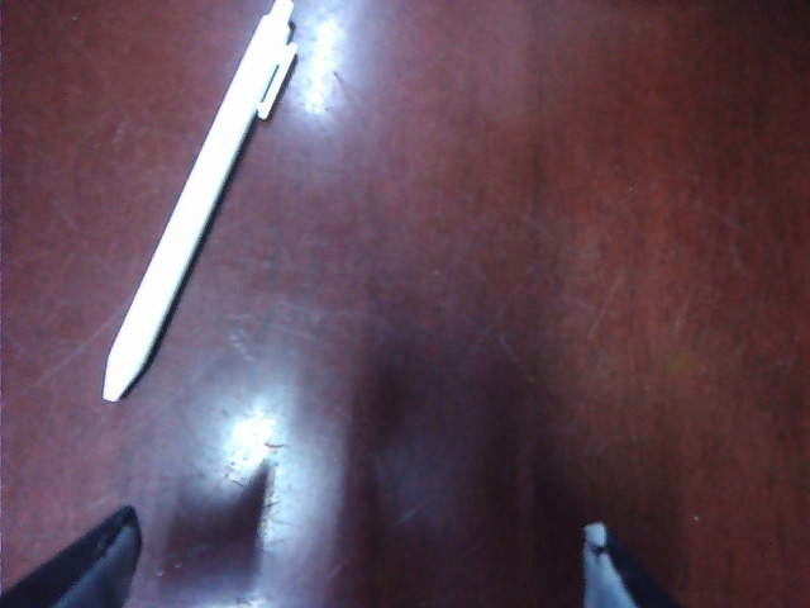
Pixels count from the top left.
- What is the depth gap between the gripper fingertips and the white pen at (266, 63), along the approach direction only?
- 14.7 cm.
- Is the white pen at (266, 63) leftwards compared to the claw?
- Yes.
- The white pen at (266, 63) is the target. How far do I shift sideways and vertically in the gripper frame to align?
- Left by 4.3 cm, up by 5.6 cm.
